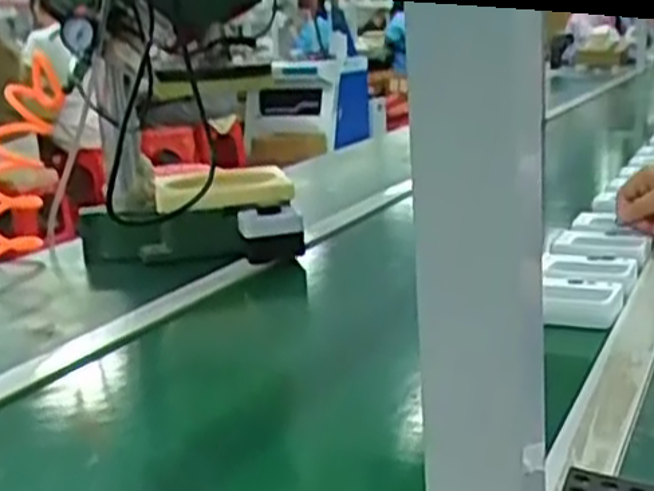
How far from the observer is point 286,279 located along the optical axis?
3.124ft

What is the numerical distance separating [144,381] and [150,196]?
0.215 metres

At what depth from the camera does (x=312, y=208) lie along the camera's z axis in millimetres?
1751

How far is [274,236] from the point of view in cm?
93.5

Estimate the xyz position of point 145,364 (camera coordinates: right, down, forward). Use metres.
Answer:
(-0.198, 0.129, 1.015)

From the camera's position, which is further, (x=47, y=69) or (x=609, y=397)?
(x=47, y=69)

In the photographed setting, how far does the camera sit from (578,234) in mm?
959

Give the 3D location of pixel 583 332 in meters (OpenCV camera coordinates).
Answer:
(0.213, 0.072, 0.769)

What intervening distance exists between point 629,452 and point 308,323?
497mm

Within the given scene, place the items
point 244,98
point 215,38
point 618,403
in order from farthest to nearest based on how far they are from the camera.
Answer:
point 244,98, point 215,38, point 618,403

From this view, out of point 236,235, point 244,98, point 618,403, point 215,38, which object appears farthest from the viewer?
point 244,98

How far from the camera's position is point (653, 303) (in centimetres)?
81.4

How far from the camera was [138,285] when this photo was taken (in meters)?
1.007

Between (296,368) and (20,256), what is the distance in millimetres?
323

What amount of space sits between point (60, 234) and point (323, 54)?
121.2cm

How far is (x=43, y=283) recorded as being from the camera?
3.136ft

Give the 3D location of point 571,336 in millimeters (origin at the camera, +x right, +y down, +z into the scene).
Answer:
(204, 75, 773)

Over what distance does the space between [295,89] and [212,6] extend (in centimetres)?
156.2

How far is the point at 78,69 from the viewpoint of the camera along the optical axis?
0.848 m

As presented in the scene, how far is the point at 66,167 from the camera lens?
0.931 m

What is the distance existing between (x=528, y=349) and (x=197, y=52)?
1.982ft

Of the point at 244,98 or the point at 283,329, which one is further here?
the point at 244,98

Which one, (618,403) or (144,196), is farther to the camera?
(144,196)
